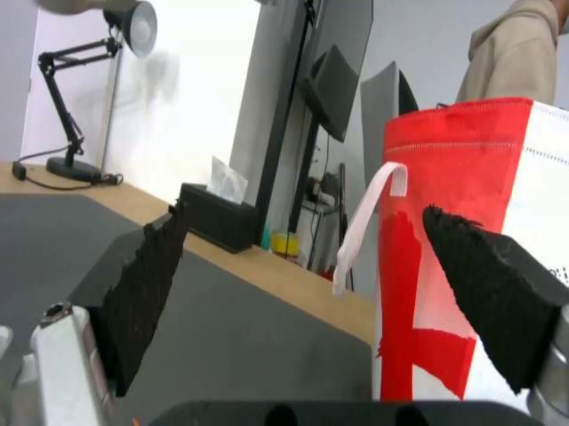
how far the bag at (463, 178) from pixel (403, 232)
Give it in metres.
0.06
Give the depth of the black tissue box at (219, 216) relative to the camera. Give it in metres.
0.79
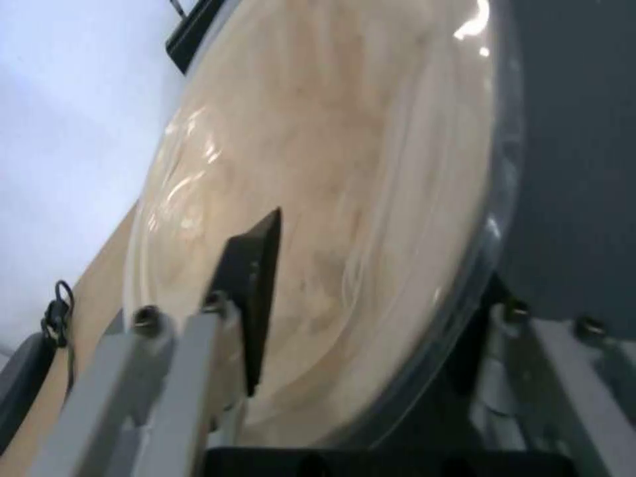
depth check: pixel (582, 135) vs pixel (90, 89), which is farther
pixel (90, 89)
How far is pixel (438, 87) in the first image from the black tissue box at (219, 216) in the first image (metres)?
2.59
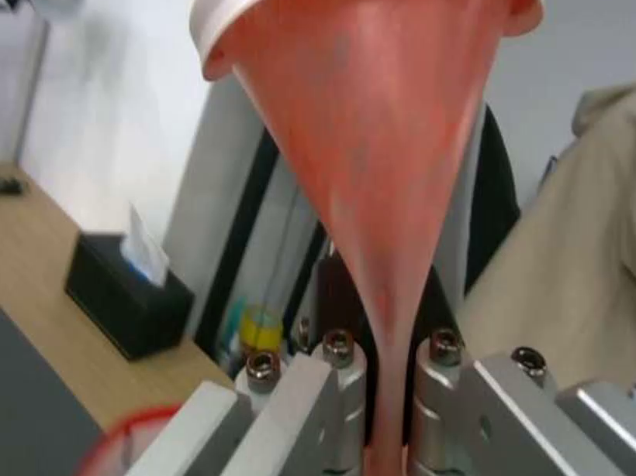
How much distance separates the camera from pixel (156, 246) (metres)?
0.71
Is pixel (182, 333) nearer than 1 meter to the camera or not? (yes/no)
yes
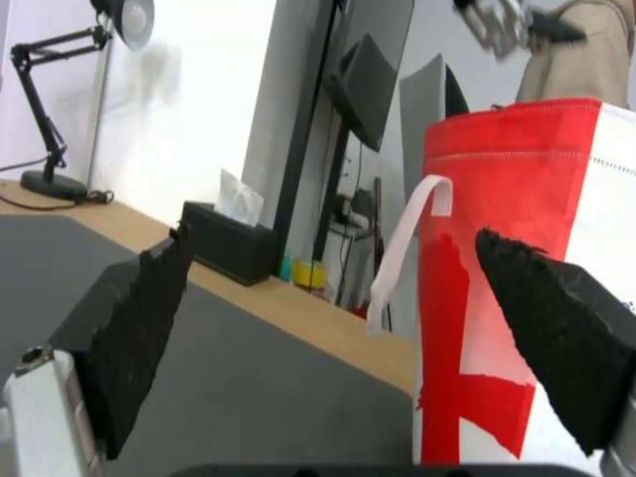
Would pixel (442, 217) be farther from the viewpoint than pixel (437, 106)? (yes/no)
no
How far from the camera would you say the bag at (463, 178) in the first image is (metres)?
0.22
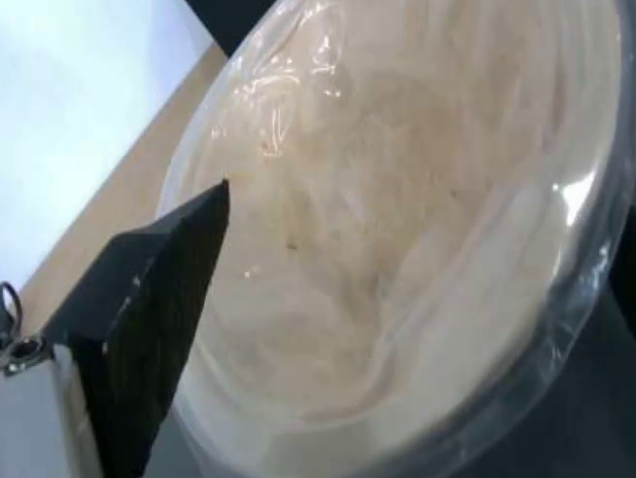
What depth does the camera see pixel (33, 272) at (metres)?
0.64
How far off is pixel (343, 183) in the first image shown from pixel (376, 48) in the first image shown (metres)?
1.06
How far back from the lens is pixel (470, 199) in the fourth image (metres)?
0.25
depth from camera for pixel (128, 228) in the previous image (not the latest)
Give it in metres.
0.86
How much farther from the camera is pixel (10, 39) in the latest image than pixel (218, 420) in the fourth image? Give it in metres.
0.17
